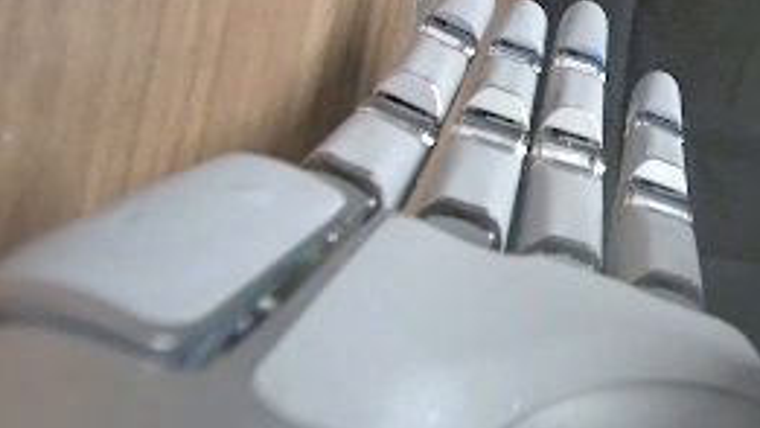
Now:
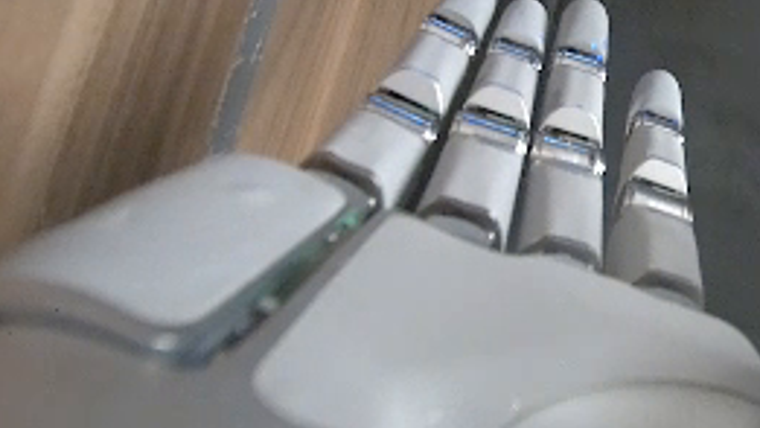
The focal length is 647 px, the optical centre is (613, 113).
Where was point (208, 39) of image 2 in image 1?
[393, 21]
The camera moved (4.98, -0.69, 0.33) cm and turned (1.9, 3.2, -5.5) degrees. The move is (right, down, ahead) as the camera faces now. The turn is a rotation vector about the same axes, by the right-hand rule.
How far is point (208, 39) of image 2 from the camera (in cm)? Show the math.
In image 1: (393, 21)
Lens distortion: small
With the camera's turn undone = (393, 21) rotated by (-1.9, -3.2, 5.5) degrees = (362, 18)
Parallax in x = 362 - 208 = 154 px
Pixels from centre = 362 - 613 = -251 px
Depth = (focal length * move right - pixels from centre * move ahead) / parallax = (647 * 4.98 - (-251) * 0.33) / 154 = (3222.06 - (-82.83)) / 154 = 3304.89 / 154 = 21.5 cm
